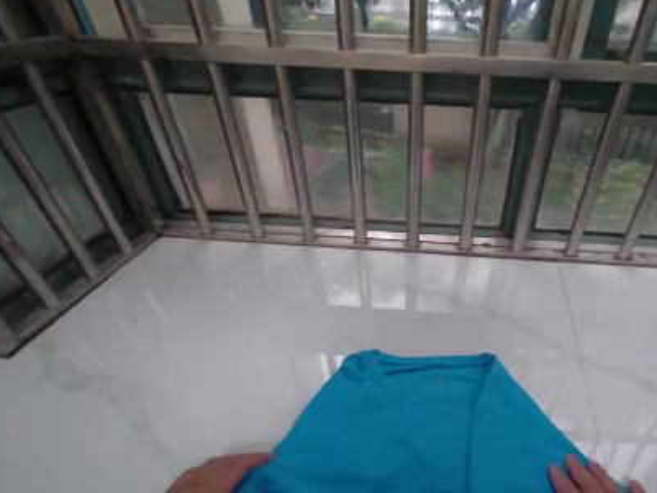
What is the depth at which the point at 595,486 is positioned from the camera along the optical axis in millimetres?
447

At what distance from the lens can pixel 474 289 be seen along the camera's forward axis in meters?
1.097

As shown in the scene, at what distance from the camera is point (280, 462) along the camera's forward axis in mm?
553

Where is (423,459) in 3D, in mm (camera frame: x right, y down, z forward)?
(106, 312, 531)

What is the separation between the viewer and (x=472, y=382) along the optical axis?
0.633m

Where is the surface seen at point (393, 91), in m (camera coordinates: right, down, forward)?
(0.108, -0.314, 0.806)

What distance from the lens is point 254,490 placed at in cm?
52.4

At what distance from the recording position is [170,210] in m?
1.142

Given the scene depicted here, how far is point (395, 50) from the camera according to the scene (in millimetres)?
749

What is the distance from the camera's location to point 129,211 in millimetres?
1062

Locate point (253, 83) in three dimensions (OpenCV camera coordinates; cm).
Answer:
(-10.5, -33.8, 88.3)

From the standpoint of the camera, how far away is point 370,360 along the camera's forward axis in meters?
0.691
